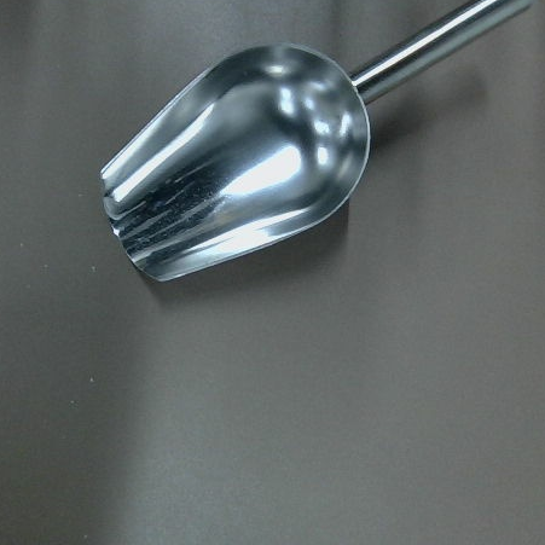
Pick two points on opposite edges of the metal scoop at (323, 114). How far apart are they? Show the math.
Actual size ≈ 7.7 cm
Edges: (296, 46), (353, 189)
Size in the image = √((353 - 296)² + (189 - 46)²) = 154 px
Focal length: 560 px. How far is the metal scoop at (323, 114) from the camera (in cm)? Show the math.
Depth = focal length × actual size / size in the image = 560 × 7.7 / 154 = 28.0 cm
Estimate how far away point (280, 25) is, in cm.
32.3
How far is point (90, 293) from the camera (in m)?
0.318
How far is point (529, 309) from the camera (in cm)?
31.1
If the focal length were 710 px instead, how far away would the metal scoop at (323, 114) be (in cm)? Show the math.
Depth = focal length × actual size / size in the image = 710 × 7.7 / 154 = 35.5 cm
